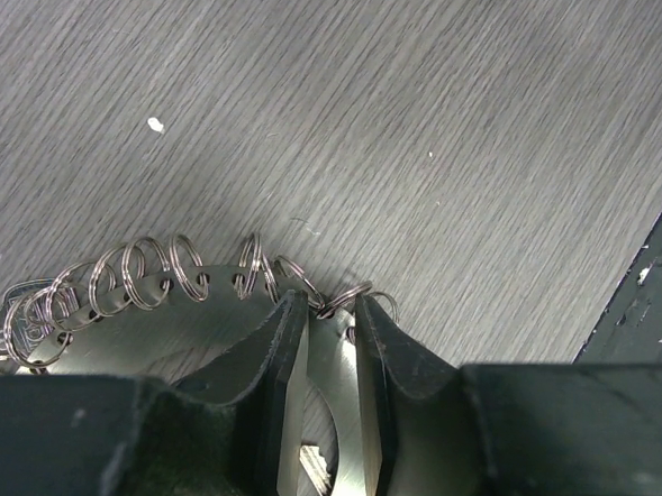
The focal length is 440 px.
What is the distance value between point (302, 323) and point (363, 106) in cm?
8.4

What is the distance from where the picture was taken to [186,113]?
0.14 metres

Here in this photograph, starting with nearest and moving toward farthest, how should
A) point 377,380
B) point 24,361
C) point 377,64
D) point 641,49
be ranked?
1. point 377,380
2. point 24,361
3. point 377,64
4. point 641,49

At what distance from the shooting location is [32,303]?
13.6 cm

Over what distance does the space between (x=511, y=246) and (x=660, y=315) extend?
0.09 meters

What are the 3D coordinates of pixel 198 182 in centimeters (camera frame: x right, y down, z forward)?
(-4.4, -2.2, 14.6)

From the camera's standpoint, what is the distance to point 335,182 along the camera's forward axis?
15.7 centimetres

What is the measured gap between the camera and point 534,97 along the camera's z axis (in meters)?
0.17

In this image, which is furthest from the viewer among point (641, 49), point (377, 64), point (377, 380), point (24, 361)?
point (641, 49)

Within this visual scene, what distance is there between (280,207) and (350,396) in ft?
0.24

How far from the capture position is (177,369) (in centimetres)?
14.7

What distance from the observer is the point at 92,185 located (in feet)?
0.46

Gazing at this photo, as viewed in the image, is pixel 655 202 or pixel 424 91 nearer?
pixel 424 91

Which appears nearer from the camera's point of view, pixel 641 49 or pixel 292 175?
pixel 292 175

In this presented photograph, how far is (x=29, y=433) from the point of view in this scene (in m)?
0.03

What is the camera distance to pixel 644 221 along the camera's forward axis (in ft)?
0.63

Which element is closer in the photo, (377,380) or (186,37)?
(377,380)

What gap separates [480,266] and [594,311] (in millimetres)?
61

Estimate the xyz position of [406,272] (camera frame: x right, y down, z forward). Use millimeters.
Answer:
(28, 9, 166)

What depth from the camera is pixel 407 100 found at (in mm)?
162

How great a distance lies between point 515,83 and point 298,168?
94 mm

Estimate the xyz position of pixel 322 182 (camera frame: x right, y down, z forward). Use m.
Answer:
(-0.003, -0.023, 0.156)

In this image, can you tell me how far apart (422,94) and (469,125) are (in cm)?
2.2
